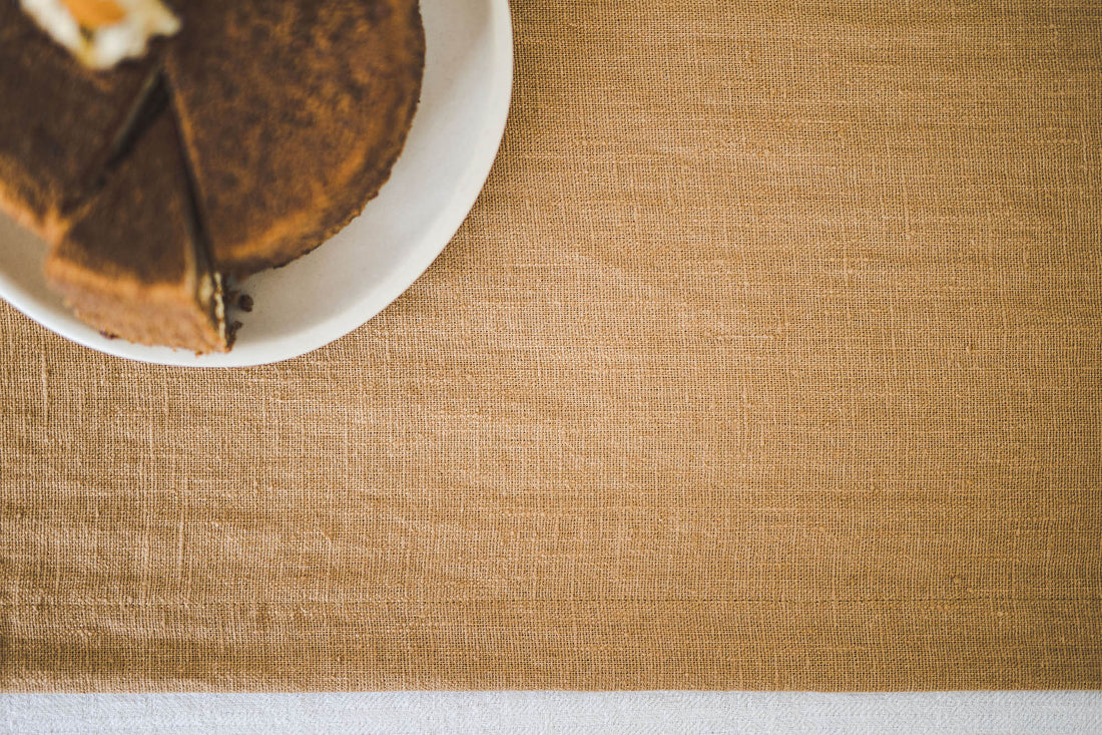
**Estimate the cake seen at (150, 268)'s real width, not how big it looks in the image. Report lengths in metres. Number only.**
0.059

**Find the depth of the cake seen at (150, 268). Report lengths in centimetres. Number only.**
31.2

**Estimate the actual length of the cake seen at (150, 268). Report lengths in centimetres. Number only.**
8.5

